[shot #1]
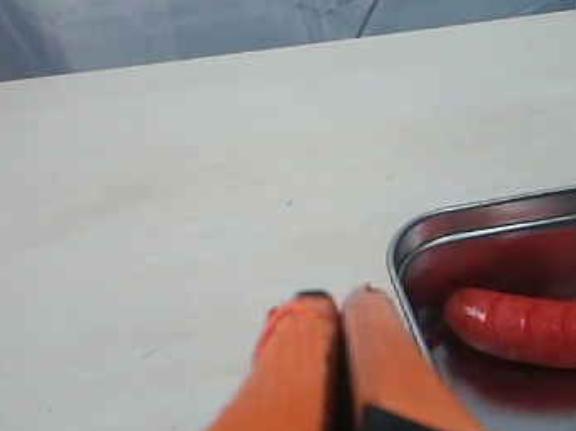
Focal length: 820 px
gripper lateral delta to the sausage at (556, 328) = 9 cm to the right
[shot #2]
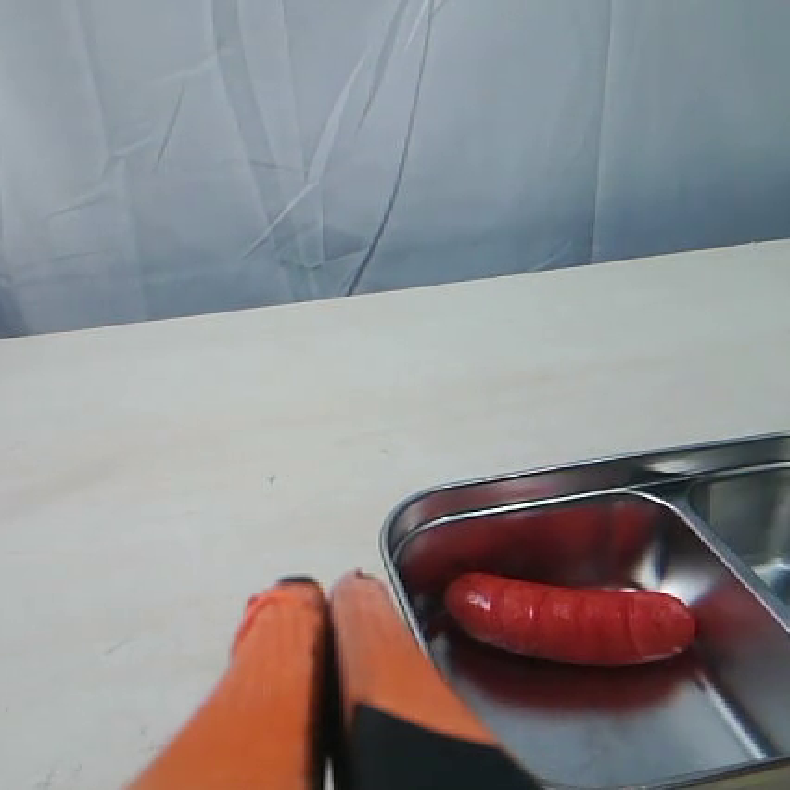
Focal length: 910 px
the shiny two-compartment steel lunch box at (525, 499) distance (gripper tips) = 27 cm
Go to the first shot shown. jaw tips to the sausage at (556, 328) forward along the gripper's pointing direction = 20 cm
